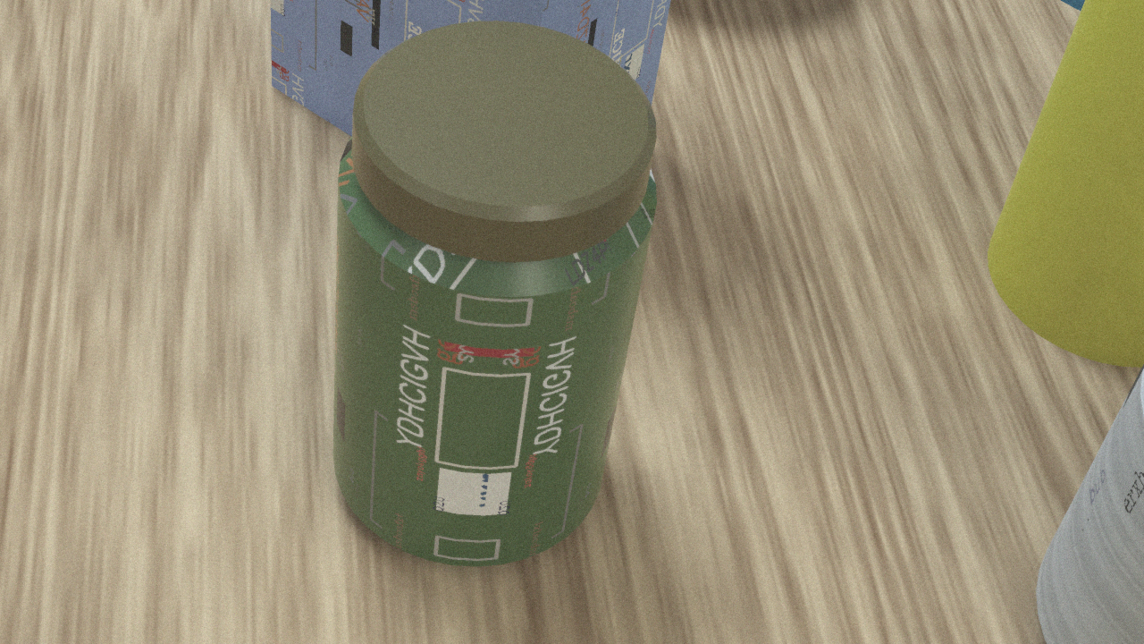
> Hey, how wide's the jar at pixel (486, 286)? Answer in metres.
0.065 metres
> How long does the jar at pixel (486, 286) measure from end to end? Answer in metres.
About 0.127 metres, I think.
